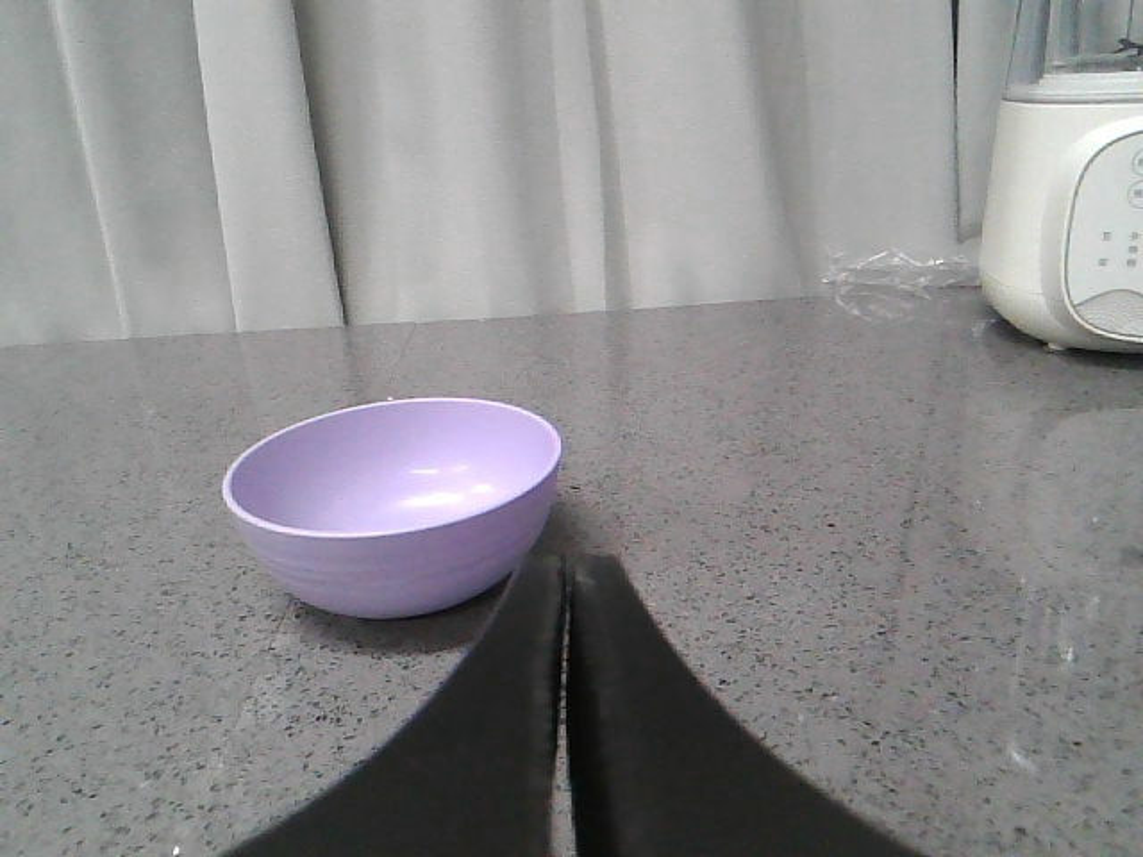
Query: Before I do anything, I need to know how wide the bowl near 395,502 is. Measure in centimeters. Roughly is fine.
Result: Roughly 12 centimeters.
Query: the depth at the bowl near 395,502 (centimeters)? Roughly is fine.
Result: Depth: 41 centimeters.
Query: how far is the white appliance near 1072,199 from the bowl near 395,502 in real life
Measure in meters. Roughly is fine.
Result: I get 0.45 meters.
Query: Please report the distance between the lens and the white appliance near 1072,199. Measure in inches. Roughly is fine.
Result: 22 inches, roughly.
